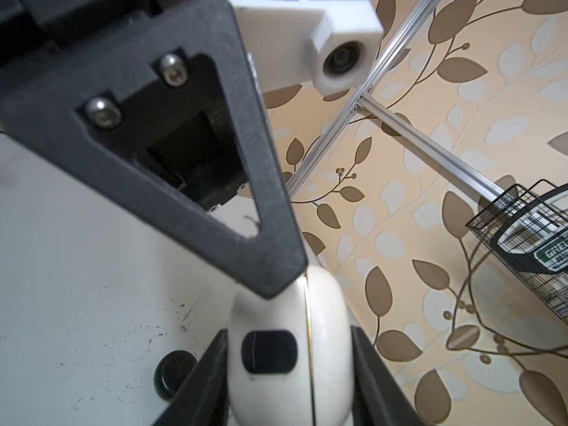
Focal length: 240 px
The distance between the lens and the point at (473, 324) is 49 cm.
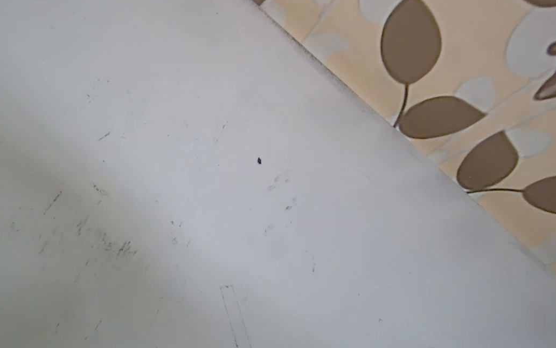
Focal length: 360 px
The distance between the lens and the point at (175, 295) is 24 cm.
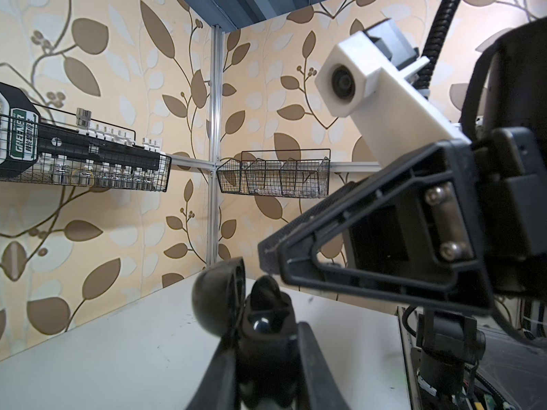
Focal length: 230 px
The distance between the lens and the point at (115, 46) is 61 cm.
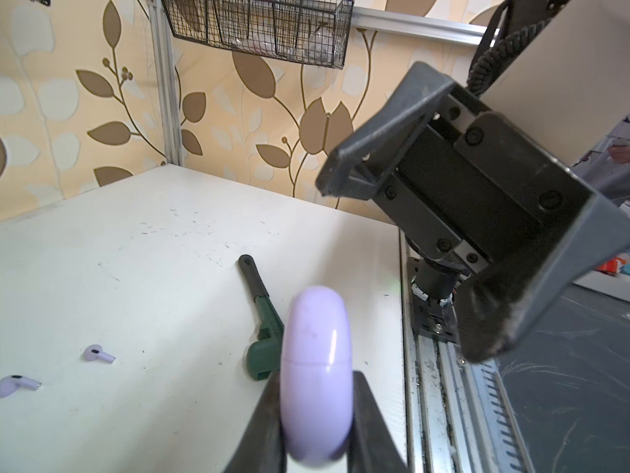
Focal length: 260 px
The distance between the lens and the point at (253, 136) is 77 cm.
